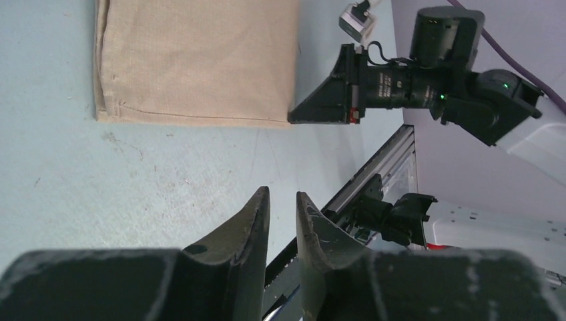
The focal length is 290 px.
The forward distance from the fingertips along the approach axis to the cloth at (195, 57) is 20 centimetres.
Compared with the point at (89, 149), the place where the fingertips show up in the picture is lower.
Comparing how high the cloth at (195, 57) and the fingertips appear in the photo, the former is higher.
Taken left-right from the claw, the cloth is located 9 centimetres left.
